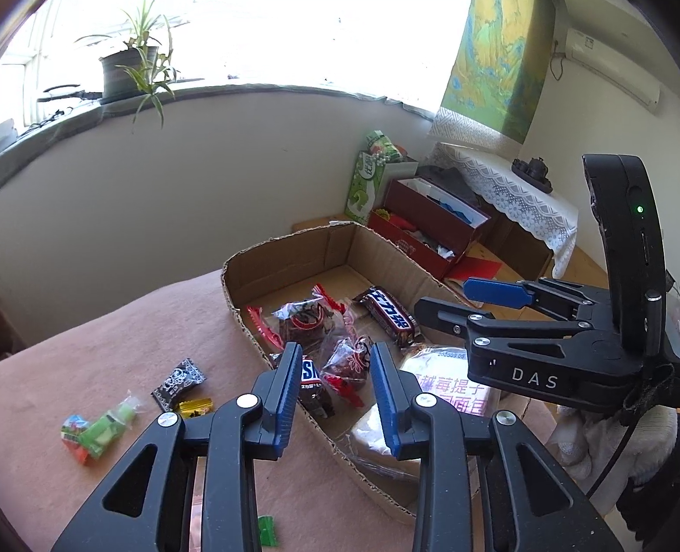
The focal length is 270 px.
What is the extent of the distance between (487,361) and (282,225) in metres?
0.783

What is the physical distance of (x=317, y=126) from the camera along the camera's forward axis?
663 mm

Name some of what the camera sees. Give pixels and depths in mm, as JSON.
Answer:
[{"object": "pink cloth", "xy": [123, 336], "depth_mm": 201}]

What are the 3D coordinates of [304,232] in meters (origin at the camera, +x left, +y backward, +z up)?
(0.036, -0.270, 0.044)

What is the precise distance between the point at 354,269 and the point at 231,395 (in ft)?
0.667

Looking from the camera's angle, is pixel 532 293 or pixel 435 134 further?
pixel 435 134

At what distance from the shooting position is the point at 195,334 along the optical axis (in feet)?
0.743

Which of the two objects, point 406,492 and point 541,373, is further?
point 406,492

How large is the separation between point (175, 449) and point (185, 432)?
1.1cm

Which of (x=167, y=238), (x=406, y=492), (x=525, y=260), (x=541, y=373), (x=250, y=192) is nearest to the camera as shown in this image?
(x=541, y=373)

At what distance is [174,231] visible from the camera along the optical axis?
57.8 centimetres

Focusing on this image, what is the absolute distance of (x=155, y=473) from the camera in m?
0.041

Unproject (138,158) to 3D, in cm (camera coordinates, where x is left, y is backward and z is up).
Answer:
(42.1, -40.8, 24.8)

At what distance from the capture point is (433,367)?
7.56 inches

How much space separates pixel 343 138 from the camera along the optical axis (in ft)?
2.437

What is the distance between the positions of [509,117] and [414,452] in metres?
1.880

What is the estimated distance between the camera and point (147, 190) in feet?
1.524

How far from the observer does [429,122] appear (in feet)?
2.994
